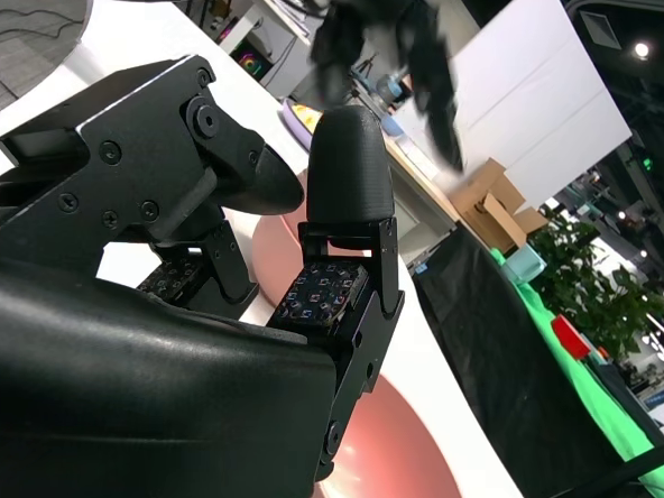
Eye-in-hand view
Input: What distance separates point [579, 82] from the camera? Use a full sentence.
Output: As far as I can tell, point [579, 82] is 2.11m from the camera.
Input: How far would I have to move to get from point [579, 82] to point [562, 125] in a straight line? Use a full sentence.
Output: The straight-line distance between point [579, 82] and point [562, 125] is 0.21m.
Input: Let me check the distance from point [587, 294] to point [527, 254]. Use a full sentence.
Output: The Euclidean distance from point [587, 294] to point [527, 254] measures 2.89m.
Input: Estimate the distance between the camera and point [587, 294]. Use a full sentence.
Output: The distance between the camera and point [587, 294] comes out to 3.44m.
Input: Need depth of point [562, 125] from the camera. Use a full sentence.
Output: From the lens, point [562, 125] is about 2.22m away.
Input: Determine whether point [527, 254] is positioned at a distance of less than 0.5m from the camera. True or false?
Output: false
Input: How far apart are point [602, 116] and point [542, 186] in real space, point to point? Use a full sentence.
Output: Taking depth into account, point [602, 116] and point [542, 186] are 0.45m apart.
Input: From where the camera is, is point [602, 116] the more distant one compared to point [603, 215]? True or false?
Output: false
